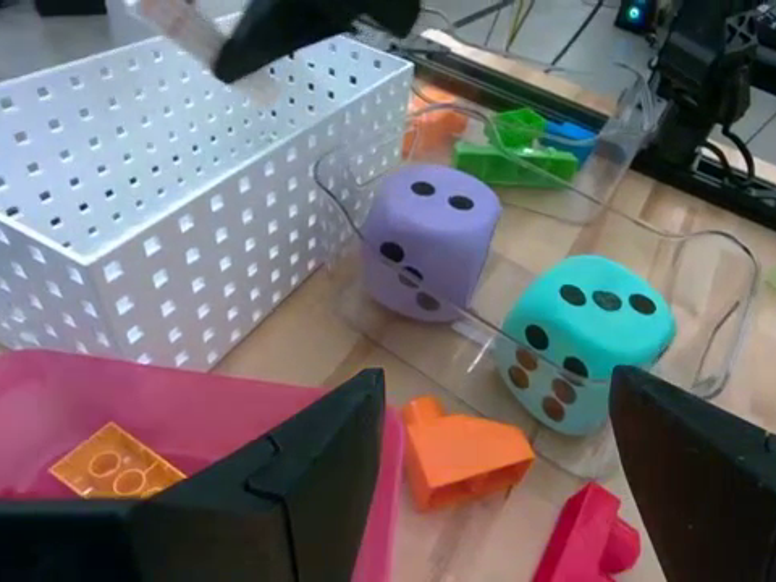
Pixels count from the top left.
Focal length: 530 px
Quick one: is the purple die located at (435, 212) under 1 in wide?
Nope.
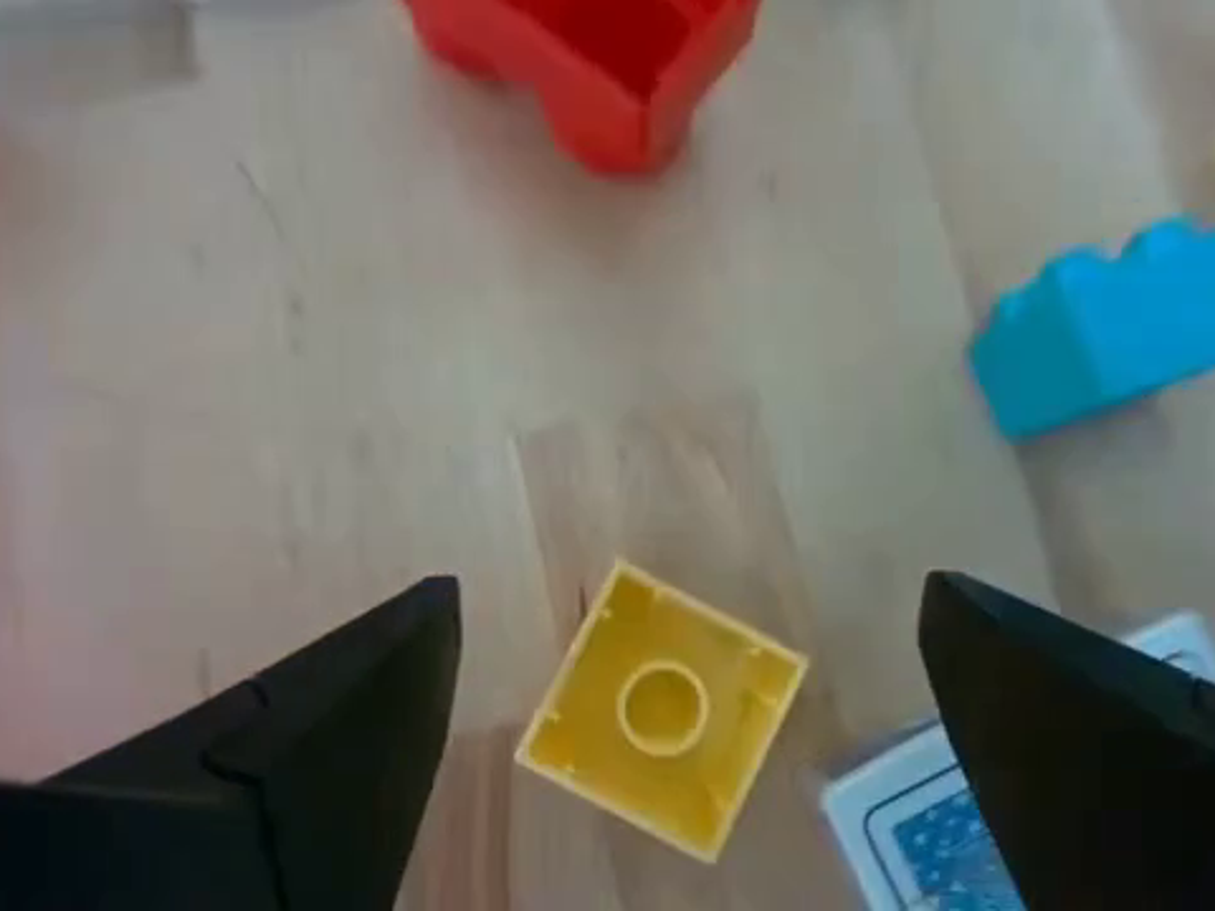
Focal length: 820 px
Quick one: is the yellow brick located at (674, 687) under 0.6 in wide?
Nope.
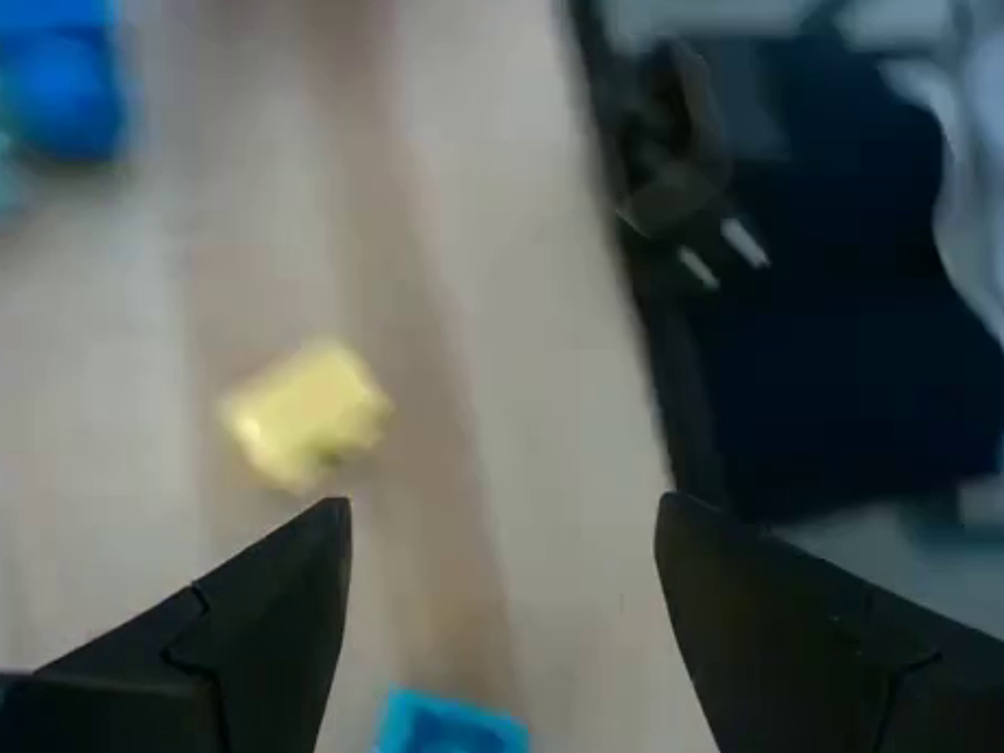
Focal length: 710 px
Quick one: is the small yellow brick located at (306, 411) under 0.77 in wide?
Nope.
